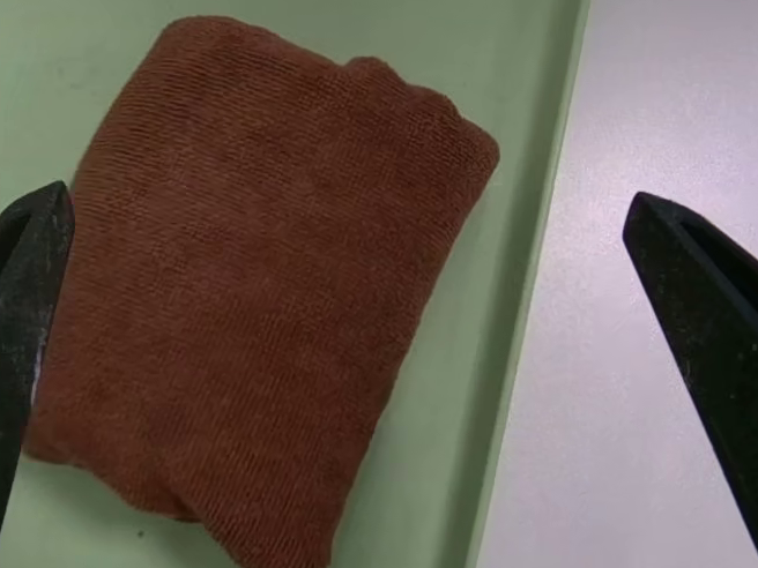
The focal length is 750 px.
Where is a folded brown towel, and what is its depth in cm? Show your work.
Location: (262, 300)
Endpoints: (143, 509), (331, 61)
Span in pixels = √((331 − 143)² + (509 − 61)²) = 486 px
Real span ≈ 11.1 cm
Distance from the camera = focal length × real span / span in pixels = 750 × 11.1 / 486 = 17.1 cm
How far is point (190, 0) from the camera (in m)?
0.23
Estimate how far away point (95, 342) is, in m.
0.16
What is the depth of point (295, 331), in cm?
16.1
